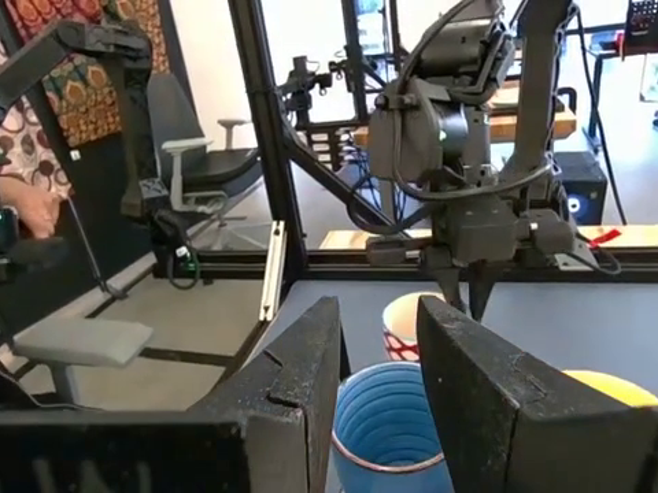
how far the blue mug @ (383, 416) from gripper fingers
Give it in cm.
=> 22.0
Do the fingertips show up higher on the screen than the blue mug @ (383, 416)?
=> yes
